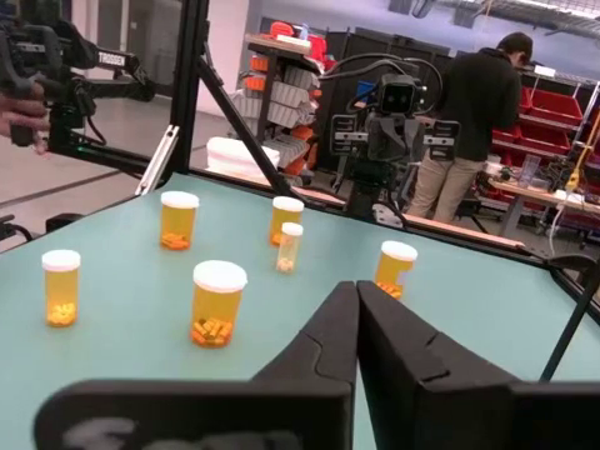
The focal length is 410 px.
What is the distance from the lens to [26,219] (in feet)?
7.784

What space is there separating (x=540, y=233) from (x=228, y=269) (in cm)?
464.9

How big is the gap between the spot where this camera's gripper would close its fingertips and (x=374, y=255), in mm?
524

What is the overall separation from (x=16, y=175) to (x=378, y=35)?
137.43 inches

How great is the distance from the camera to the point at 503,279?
2.103 ft

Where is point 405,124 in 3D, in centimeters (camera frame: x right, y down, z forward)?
(14.6, -13.9, 55.3)

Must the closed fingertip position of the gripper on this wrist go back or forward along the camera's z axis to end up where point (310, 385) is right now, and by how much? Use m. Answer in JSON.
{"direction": "back", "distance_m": 0.073}

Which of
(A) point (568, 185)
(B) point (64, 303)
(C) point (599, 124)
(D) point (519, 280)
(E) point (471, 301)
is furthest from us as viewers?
(C) point (599, 124)

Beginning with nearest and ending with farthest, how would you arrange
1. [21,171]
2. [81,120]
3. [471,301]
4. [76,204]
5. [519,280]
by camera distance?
[471,301] < [519,280] < [81,120] < [76,204] < [21,171]

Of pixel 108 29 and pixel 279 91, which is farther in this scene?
pixel 108 29

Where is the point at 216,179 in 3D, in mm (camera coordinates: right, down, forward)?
(-164, -91, 810)

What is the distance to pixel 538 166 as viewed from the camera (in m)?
2.471

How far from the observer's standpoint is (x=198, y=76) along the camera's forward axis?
0.729 metres

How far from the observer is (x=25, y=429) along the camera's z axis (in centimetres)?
25.4

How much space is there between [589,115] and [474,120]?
263.7 cm

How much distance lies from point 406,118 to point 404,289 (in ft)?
0.803

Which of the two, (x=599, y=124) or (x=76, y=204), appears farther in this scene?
(x=599, y=124)

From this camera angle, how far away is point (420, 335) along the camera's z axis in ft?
0.234

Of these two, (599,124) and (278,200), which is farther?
(599,124)

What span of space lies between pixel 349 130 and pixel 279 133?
2659 millimetres

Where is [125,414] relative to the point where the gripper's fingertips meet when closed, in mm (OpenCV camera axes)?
(-30, -2, -73)

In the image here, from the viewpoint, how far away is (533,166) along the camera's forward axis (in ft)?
8.025

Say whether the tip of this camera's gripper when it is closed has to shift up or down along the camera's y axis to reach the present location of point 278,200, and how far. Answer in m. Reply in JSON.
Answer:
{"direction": "up", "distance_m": 0.055}

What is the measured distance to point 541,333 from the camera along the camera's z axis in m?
0.502

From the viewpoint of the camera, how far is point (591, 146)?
145.09 inches

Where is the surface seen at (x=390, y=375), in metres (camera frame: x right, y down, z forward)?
(0.016, 0.027, 0.070)

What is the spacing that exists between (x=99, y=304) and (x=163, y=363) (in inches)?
3.99
